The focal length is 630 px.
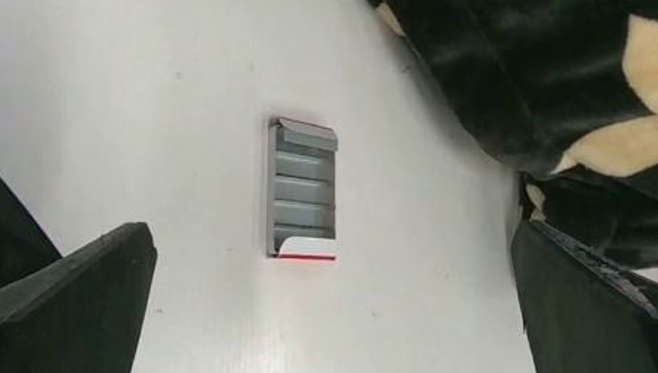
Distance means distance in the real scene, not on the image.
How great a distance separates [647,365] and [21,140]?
0.238 m

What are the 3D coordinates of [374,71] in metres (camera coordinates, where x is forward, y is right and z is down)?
(0.391, 0.029, -0.072)

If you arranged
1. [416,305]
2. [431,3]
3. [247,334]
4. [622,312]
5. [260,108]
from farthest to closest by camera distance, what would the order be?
[416,305], [431,3], [260,108], [247,334], [622,312]

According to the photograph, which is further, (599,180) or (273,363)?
(599,180)

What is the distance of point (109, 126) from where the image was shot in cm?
27.5

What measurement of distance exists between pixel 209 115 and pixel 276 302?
0.326 feet

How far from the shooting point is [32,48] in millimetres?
257

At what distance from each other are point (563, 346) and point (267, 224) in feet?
0.709

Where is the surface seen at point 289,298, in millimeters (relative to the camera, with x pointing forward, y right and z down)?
(325, -20, 57)

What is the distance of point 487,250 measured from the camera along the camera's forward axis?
1.447ft

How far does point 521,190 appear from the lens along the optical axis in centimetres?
47.6

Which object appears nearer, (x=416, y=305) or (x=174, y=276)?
(x=174, y=276)

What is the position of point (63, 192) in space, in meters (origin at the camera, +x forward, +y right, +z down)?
(0.258, -0.109, 0.002)

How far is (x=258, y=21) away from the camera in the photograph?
0.336m

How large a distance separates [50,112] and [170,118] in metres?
0.054

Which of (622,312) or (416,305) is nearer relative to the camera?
(622,312)

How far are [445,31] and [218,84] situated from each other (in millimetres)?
143

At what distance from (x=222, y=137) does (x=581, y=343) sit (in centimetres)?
23.1

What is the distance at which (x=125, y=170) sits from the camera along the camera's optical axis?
0.908ft

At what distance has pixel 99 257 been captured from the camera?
117 millimetres

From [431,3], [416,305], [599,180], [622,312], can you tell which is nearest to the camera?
[622,312]

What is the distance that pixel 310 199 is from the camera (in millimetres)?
337

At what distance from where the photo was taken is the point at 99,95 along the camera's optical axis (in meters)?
0.273
